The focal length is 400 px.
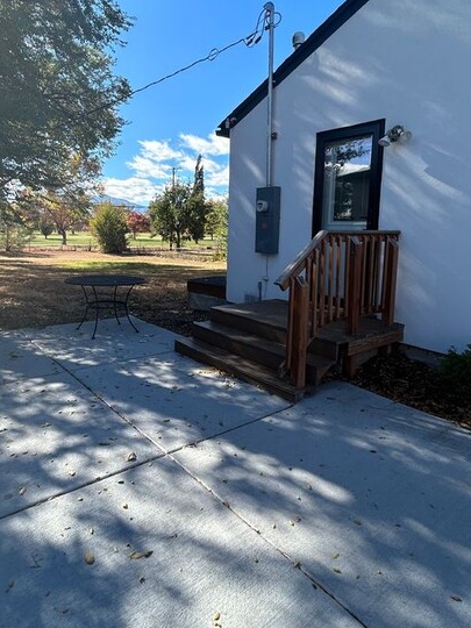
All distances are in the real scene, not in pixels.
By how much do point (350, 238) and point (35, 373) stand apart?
3604mm

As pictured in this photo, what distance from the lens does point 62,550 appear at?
2.05 metres

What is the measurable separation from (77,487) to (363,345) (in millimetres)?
2969

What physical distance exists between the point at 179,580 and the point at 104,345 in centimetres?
372

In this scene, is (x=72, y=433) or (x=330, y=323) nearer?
(x=72, y=433)

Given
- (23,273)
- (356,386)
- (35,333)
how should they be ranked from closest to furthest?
(356,386)
(35,333)
(23,273)

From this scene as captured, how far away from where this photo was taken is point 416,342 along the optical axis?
463 centimetres

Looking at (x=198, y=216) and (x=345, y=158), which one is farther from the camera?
(x=198, y=216)

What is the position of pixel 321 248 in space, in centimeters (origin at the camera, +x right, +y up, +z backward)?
(84, 67, -386)

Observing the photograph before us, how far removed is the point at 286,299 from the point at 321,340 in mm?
1923

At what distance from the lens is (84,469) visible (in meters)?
2.67

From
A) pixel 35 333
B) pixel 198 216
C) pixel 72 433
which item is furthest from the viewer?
pixel 198 216

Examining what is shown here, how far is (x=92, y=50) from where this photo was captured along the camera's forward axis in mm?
8174

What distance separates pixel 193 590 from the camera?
74.1 inches

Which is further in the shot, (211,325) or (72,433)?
(211,325)

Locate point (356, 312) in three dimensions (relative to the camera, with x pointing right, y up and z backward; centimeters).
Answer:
(127, 5, -424)

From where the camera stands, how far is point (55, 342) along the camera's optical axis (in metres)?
5.30

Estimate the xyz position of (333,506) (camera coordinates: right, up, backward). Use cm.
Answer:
(56, -109, -243)

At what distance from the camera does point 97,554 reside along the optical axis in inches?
80.4

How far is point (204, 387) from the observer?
13.2 ft

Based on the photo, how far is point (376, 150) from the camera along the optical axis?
4674 millimetres

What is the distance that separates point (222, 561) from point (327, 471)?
3.24 feet

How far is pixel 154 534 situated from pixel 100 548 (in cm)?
27
